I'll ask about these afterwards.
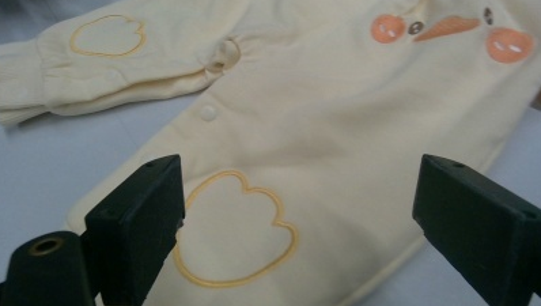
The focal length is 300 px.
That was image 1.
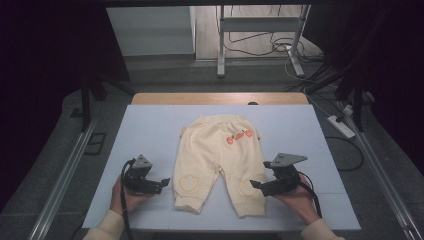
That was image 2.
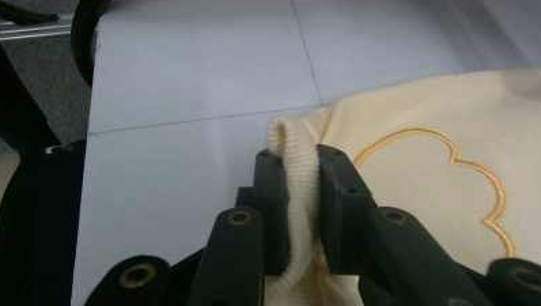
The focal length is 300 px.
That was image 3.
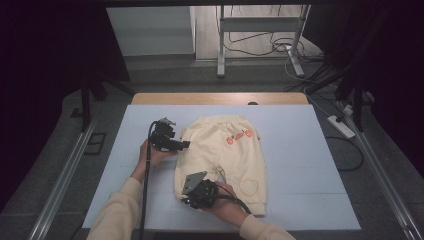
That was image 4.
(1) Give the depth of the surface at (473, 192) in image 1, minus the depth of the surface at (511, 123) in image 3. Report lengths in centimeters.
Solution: -6.0
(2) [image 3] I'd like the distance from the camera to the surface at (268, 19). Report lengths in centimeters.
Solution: 16.2
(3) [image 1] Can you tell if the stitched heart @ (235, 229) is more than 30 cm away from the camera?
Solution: Nope.
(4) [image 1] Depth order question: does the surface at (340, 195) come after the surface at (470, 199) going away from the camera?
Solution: Yep.
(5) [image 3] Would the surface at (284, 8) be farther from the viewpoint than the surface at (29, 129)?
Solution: Nope.
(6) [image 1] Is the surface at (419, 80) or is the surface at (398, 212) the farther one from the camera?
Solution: surface at (419, 80)
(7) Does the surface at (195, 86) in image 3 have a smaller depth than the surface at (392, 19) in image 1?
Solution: Yep.
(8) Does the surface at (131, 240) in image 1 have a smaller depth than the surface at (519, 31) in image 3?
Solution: Yep.
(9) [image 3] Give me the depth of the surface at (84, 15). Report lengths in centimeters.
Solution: 15.2
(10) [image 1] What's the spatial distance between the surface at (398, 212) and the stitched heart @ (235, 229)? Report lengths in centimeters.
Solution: 8.5
